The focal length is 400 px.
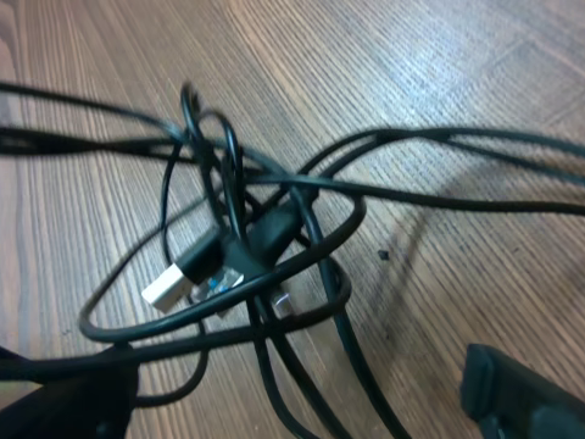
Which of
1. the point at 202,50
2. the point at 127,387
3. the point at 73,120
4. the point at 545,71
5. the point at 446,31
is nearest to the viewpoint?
the point at 127,387

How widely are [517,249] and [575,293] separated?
0.91 inches

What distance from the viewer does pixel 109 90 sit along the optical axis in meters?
0.31

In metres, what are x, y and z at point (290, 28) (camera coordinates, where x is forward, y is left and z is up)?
(0.228, 0.001, 0.111)

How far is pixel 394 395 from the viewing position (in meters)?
0.15

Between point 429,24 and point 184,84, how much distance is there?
157 millimetres

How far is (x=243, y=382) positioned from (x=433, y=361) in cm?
9.0

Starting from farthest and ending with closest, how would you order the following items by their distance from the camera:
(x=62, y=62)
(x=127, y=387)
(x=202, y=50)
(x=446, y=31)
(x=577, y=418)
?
(x=62, y=62)
(x=202, y=50)
(x=446, y=31)
(x=127, y=387)
(x=577, y=418)

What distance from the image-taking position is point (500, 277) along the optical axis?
5.67 inches

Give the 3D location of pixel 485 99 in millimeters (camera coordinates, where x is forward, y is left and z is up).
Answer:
(162, -81, 50)

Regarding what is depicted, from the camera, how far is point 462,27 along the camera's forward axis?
6.90 inches

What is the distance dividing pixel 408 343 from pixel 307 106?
127 mm

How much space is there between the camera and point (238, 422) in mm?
184

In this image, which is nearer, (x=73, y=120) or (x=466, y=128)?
(x=466, y=128)

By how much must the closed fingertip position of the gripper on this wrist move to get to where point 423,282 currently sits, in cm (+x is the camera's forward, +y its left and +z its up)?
(6.3, -5.0, 0.9)

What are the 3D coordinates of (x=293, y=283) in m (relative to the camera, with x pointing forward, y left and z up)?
(0.188, -0.001, -0.030)

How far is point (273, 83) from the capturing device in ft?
0.74

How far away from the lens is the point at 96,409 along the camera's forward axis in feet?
0.25

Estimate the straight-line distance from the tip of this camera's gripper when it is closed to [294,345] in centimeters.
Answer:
8.7

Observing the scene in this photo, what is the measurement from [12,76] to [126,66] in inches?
7.38

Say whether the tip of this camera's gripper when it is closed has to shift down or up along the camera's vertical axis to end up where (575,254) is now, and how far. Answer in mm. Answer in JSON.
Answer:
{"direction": "up", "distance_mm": 23}

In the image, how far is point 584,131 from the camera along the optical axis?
0.14 meters

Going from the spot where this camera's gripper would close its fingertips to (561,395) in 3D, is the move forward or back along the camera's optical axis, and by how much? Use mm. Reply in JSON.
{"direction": "back", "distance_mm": 28}

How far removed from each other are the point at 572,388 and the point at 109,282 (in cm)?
24.5

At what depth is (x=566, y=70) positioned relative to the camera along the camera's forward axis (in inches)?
5.88

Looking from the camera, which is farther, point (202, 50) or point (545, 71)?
point (202, 50)

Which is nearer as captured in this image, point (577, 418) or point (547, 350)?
point (577, 418)
